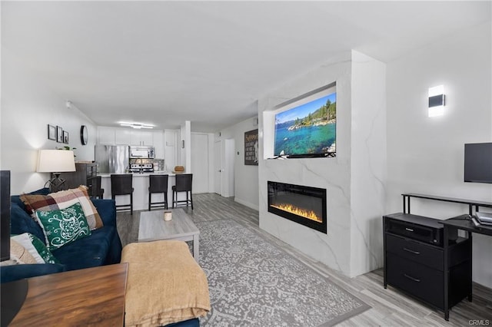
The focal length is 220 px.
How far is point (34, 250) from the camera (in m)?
1.426
